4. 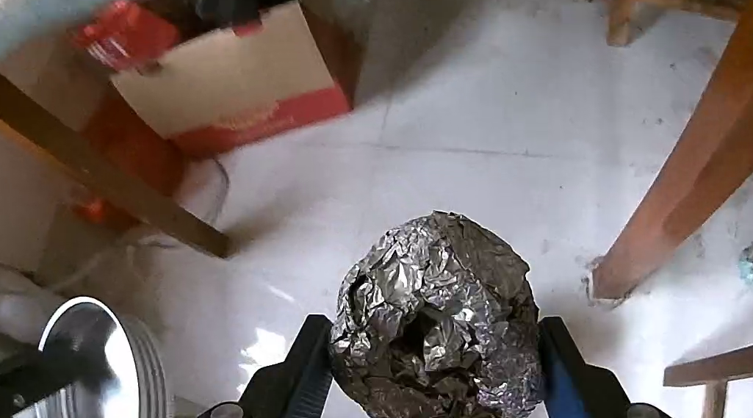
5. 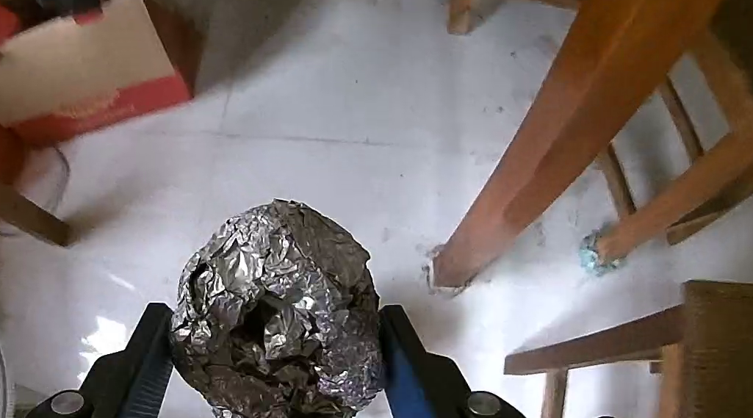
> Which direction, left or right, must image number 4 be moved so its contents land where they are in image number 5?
Left.
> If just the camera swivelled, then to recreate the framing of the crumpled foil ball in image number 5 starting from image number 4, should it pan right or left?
Right.
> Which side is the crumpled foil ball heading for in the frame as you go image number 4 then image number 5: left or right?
Left.
